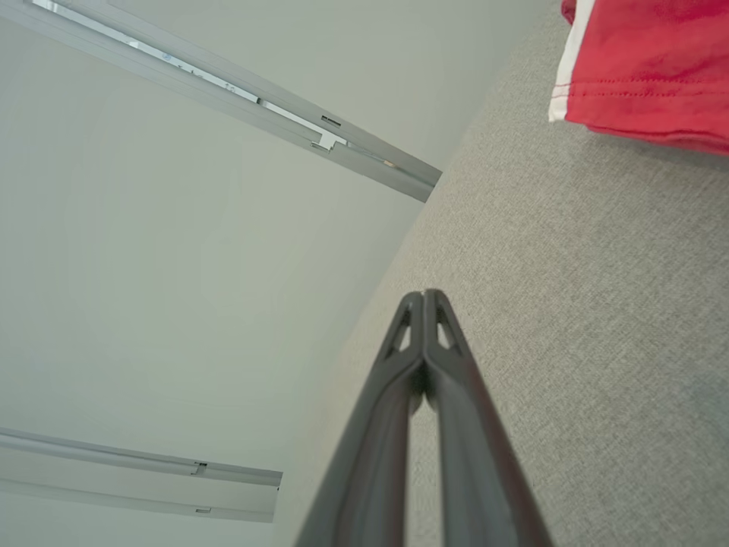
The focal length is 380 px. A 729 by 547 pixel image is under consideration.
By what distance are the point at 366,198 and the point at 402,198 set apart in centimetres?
7.4

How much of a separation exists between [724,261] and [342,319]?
2.667ft

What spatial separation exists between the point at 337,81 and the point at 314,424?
1.819ft

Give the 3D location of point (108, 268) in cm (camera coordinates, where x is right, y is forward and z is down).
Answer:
(-50.2, 79.6, -1.0)

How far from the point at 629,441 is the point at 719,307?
0.196 feet

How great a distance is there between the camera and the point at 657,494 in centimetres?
11.8

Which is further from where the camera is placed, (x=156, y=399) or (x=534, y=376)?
(x=156, y=399)

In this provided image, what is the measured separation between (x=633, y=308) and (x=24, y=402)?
1.26m

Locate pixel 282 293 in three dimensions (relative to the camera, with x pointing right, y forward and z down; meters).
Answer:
(-0.175, 0.854, 0.045)

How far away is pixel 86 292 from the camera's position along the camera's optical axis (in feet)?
2.69

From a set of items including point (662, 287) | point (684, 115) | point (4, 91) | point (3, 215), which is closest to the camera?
point (684, 115)

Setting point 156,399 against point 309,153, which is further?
point 156,399

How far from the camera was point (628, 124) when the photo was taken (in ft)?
0.44

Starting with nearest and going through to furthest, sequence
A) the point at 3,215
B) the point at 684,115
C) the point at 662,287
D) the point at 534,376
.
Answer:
the point at 684,115 → the point at 662,287 → the point at 534,376 → the point at 3,215

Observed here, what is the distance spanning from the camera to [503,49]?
61.8 centimetres

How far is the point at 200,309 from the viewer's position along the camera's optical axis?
33.82 inches

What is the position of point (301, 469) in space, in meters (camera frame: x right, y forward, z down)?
(-0.086, 0.531, 0.272)

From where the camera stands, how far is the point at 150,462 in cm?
108.4

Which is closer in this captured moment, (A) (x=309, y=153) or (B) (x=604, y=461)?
(B) (x=604, y=461)

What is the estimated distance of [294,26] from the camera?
60.7 cm

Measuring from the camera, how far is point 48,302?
825 mm

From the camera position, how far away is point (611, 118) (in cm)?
14.2

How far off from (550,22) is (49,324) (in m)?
1.04
